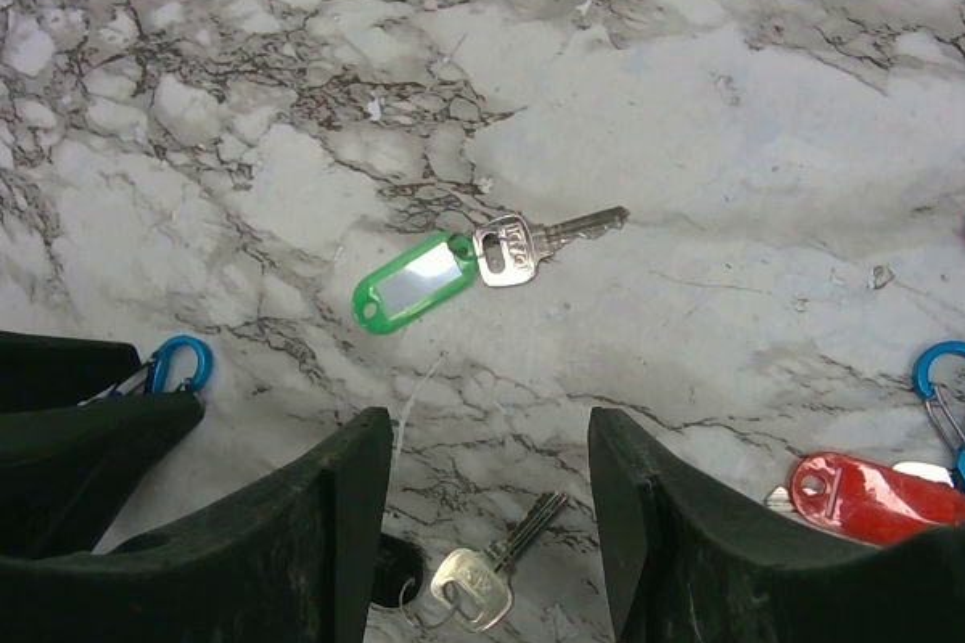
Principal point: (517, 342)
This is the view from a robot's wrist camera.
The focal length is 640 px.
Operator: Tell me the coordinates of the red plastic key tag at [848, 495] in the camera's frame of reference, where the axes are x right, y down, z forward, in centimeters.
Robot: (9.5, 4.4, 18.1)
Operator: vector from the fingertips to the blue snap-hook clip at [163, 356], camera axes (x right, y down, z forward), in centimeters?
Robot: (-12.6, -1.3, 8.7)
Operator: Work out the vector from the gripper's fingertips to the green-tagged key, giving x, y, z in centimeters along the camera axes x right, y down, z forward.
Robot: (-2.2, -4.3, 7.0)
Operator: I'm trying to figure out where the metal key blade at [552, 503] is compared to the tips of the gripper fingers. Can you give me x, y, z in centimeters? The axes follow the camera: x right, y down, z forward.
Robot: (1.8, 3.3, 5.0)
